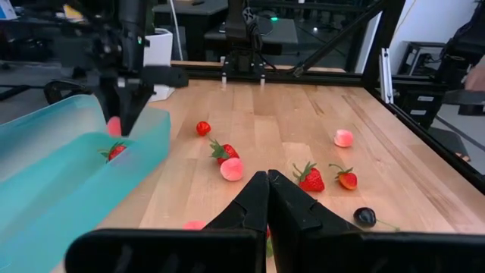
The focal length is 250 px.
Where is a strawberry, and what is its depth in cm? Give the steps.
Location: (311, 180)
Endpoints: (298, 181), (319, 173)
Span in pixels = √((319 - 298)² + (181 - 173)²) = 22 px
True span ≈ 3.1 cm
Distance = focal length · true span / span in pixels = 250 · 3.1 / 22 = 35.2 cm
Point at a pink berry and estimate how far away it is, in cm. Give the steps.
Location: (231, 166)
Endpoints: (220, 169), (243, 169)
Span in pixels = 243 - 220 = 23 px
True span ≈ 3.2 cm
Distance = focal length · true span / span in pixels = 250 · 3.2 / 23 = 34.8 cm
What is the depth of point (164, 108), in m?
0.534
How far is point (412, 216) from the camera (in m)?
0.314
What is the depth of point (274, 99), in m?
0.607
